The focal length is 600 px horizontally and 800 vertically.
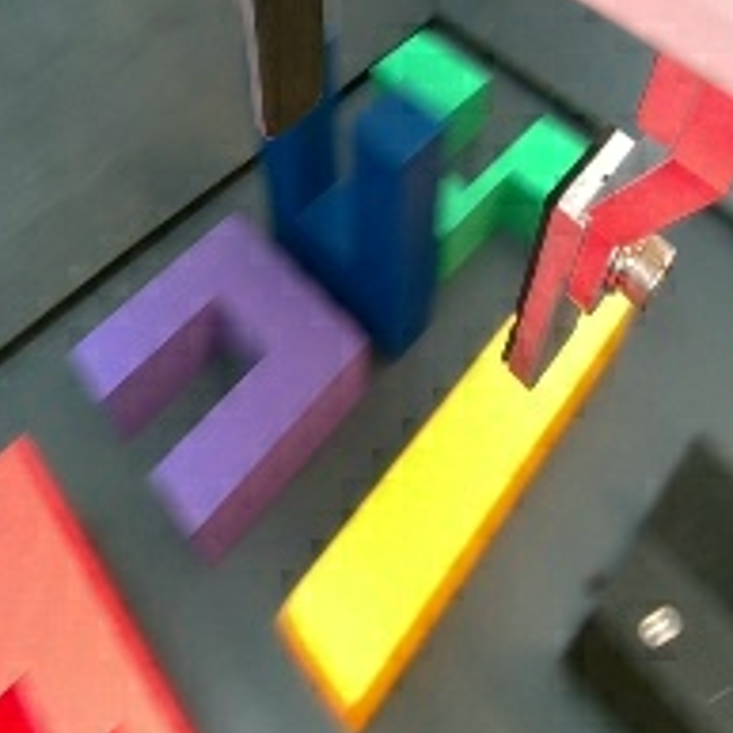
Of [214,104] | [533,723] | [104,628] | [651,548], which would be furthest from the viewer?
[214,104]

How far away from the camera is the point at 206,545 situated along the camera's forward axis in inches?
9.85

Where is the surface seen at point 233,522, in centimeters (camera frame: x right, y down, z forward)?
(-5.7, 5.0, 25.8)

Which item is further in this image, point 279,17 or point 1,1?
point 1,1

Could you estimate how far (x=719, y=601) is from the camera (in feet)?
0.81

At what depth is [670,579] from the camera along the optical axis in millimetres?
253

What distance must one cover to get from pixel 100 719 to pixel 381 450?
146 millimetres

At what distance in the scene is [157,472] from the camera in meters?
0.25

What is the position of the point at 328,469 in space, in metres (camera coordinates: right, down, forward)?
(-0.018, 0.036, 0.284)

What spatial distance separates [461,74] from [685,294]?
0.547 feet

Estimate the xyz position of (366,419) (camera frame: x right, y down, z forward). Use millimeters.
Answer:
(0, 19, 296)

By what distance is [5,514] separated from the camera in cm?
21.5

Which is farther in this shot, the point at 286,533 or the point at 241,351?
the point at 241,351

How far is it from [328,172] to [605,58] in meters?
0.20

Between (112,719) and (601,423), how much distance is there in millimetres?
232

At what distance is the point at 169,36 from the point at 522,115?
0.23 meters

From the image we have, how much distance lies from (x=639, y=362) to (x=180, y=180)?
27.0 cm

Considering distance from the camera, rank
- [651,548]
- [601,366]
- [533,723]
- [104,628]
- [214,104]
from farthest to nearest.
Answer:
[214,104] → [601,366] → [651,548] → [533,723] → [104,628]

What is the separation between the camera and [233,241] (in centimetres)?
30.9

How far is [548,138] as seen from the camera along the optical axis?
0.34m

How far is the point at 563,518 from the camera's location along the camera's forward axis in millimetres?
273

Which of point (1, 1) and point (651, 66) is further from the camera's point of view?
point (651, 66)

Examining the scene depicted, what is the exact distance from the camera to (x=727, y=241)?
350 millimetres
